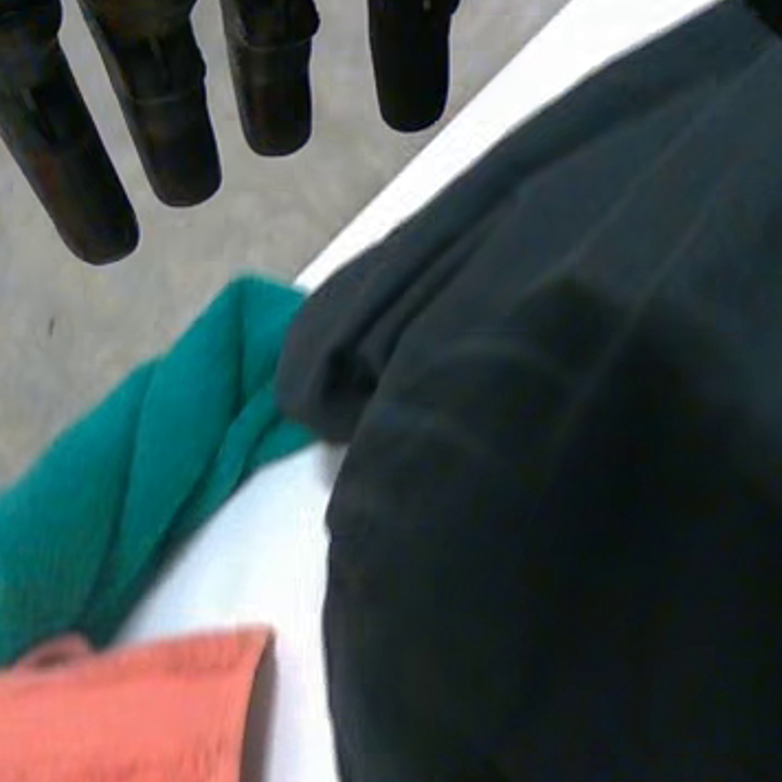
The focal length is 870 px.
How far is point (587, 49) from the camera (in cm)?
57.7
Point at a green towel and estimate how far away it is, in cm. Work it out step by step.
Pixel: (75, 541)
Edge pixels: (59, 437), (170, 550)
Size in the image = sqrt((170 - 59)**2 + (550 - 437)**2) = 158 px
Physical size ~ 7.1 cm
Distance = focal length * physical size / size in the image = 870 * 7.1 / 158 = 39.1 cm
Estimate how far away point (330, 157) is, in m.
0.673
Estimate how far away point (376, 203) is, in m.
0.675
